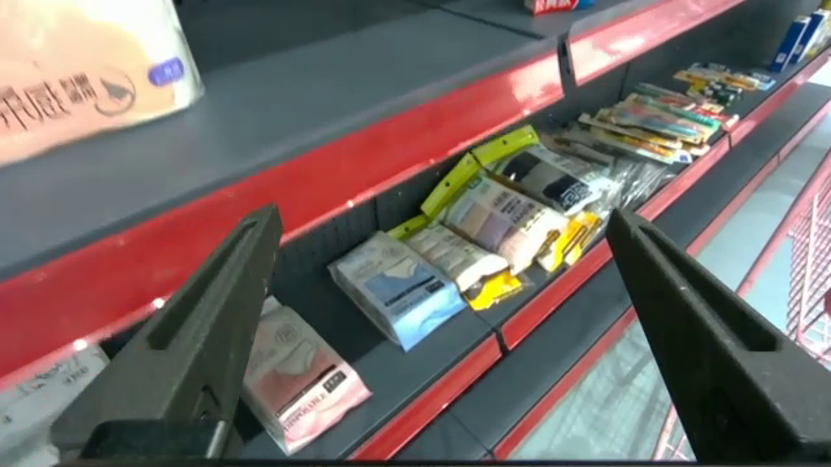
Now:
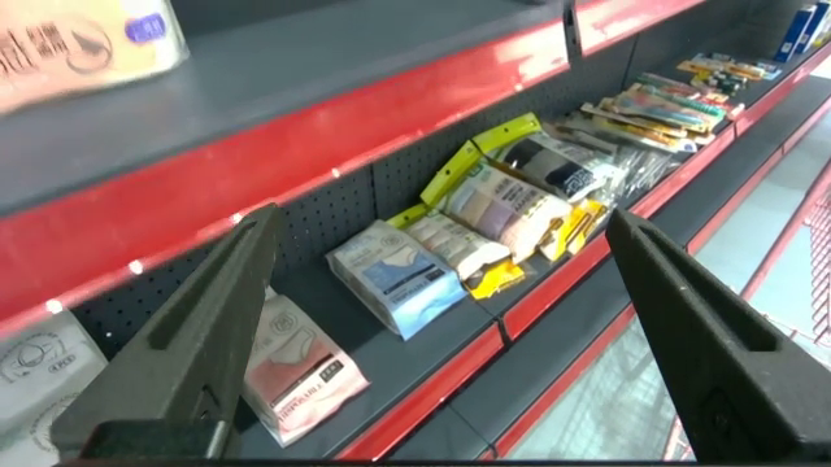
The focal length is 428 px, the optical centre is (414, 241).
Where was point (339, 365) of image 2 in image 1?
[342, 375]
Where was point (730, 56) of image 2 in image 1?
[726, 66]
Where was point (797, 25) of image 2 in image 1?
[792, 36]
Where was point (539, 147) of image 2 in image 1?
[537, 160]
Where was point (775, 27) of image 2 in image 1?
[771, 37]
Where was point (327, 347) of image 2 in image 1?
[330, 357]
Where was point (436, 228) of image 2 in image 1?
[436, 240]
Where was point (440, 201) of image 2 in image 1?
[440, 213]
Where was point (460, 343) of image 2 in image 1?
[459, 353]
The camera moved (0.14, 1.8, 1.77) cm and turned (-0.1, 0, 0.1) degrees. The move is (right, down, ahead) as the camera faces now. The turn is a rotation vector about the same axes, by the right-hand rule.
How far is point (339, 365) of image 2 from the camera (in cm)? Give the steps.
In image 1: (342, 375)
Lens distortion: small
Corrected for the turn = (342, 375) rotated by (0.1, 0, -0.1) degrees = (342, 374)
Disparity in y = 374 − 365 = 9 px, too small to triangulate
Depth ≈ 53.4 cm
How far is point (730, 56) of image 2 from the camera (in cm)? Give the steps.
In image 1: (726, 66)
Lens distortion: small
Corrected for the turn = (726, 66) rotated by (0.1, 0, -0.1) degrees = (726, 65)
Disparity in y = 65 − 56 = 9 px, too small to triangulate
Depth ≈ 130.8 cm
